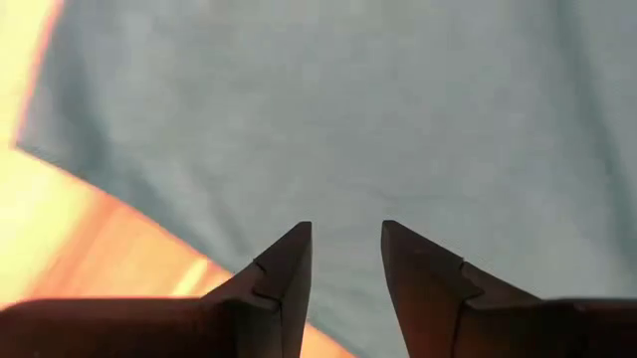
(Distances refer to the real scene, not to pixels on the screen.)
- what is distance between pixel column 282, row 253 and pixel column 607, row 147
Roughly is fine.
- Roughly 17 centimetres.
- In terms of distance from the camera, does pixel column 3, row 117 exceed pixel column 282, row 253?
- Yep.
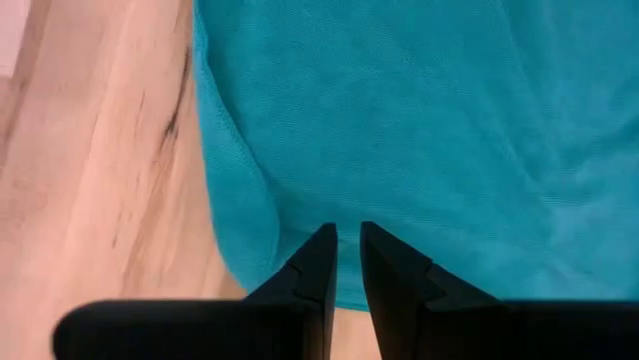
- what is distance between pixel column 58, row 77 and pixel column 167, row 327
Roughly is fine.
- Roughly 19 centimetres.
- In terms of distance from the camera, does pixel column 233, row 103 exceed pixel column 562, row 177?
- Nope.
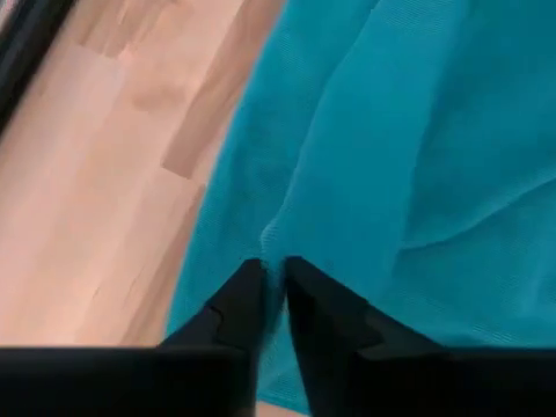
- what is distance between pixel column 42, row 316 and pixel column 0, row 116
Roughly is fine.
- Roughly 12 centimetres.
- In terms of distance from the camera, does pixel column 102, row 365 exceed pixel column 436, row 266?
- Nope.
